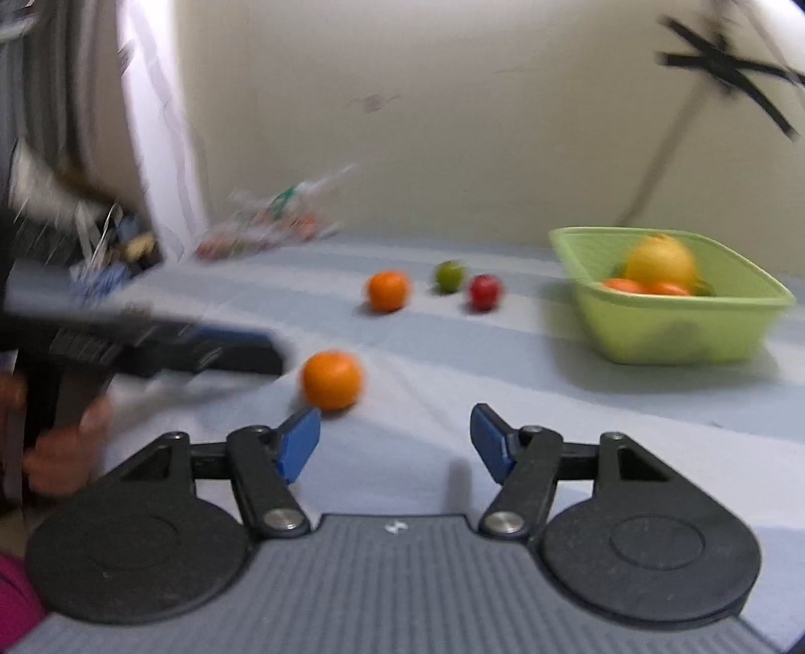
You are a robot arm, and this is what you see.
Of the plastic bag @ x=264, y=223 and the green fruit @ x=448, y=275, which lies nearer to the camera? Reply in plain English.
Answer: From the camera's viewpoint, the closer of the plastic bag @ x=264, y=223 and the green fruit @ x=448, y=275 is the green fruit.
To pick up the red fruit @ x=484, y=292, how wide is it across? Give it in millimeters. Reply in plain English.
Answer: The width of the red fruit @ x=484, y=292 is 27 millimeters.
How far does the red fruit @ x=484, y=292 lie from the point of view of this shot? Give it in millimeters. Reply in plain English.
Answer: Looking through the camera, the red fruit @ x=484, y=292 is about 286 millimeters away.
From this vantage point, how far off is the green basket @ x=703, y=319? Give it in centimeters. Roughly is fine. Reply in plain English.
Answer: From where the picture was taken, the green basket @ x=703, y=319 is about 16 centimeters away.
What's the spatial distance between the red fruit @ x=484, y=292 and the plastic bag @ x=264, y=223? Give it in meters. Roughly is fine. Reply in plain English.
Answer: Between the red fruit @ x=484, y=292 and the plastic bag @ x=264, y=223, the distance is 0.47 meters.
